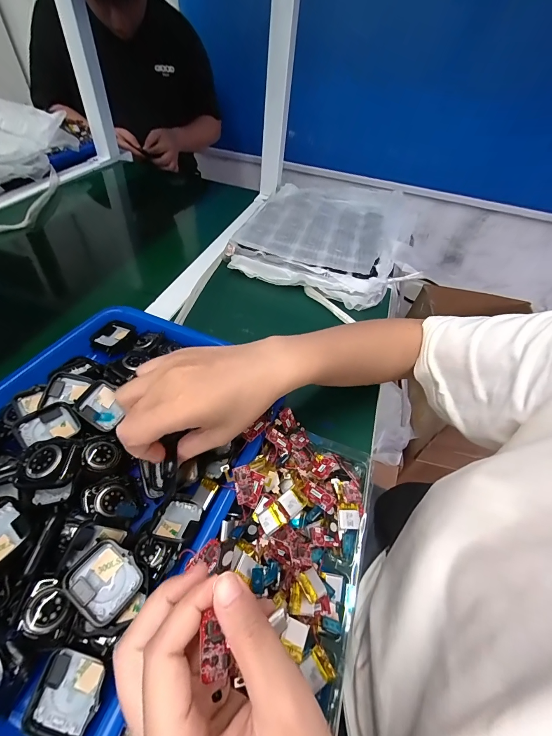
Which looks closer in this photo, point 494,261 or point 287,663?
point 287,663

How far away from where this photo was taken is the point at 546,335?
8.93 inches

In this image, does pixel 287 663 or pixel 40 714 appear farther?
pixel 40 714

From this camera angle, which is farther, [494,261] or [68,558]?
[494,261]

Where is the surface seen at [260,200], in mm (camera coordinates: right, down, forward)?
(-33, -358, 682)

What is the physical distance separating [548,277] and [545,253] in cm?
10.2

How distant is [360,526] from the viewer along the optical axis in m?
0.27

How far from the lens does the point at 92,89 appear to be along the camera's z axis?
712mm

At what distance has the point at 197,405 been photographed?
8.12 inches

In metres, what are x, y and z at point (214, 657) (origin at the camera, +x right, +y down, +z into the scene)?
(-0.028, 0.131, 0.144)

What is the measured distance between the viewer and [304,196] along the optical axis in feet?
2.01

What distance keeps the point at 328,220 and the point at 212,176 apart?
803mm

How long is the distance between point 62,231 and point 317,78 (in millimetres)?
1282

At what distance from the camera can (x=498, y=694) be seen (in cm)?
16.6

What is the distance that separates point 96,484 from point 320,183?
1.05 meters

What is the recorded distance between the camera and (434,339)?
31.3 centimetres

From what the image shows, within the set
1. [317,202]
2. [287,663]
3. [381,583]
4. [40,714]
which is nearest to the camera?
[287,663]

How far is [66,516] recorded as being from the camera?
0.22 meters

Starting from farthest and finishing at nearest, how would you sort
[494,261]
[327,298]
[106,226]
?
[106,226] > [494,261] > [327,298]

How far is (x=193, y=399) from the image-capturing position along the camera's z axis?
0.678 ft

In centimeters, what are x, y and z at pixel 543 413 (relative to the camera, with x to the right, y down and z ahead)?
(17.9, 3.0, 21.3)

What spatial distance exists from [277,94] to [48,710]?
84.6 cm

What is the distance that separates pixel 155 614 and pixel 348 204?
661mm
